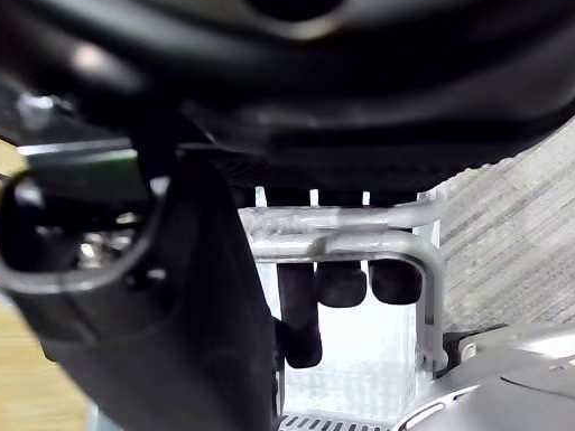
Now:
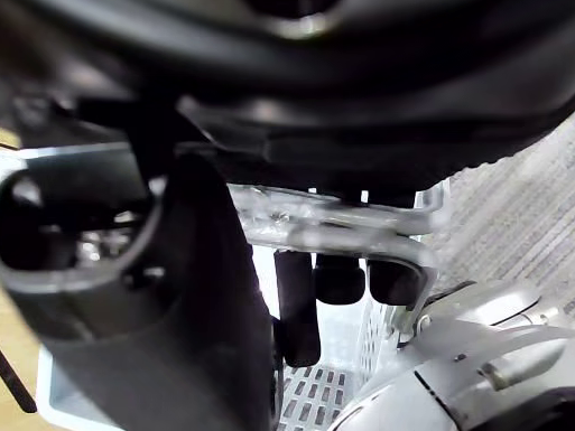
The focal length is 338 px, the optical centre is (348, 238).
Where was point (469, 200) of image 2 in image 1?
[511, 245]
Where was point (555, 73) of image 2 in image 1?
on the gripper
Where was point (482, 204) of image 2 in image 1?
[525, 251]
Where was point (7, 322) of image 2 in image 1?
hidden
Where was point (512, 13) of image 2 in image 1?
on the gripper
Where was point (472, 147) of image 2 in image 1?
on the gripper
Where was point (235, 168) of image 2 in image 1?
on the gripper
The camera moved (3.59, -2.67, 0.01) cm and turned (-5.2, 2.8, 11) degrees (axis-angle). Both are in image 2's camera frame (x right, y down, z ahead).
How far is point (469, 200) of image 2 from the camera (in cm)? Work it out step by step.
Same point in image 1: (511, 245)
Lens distortion: small
Corrected for the turn = (511, 245) rotated by (5.2, -2.8, -11) degrees = (488, 185)
Shift in x = 488 - 469 = 19 px
Pixels from centre = 488 - 348 = 140 px
Depth = (focal length · move right - pixels from centre · move ahead) / shift = (338 · 3.59 - 140 · 0.01) / 19 = (1213.42 - 1.4) / 19 = 1212.02 / 19 = 63.8 cm
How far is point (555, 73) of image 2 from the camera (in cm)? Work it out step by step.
Same point in image 1: it moves with the camera, so can't triangulate
Estimated depth ≈ 5.3 cm
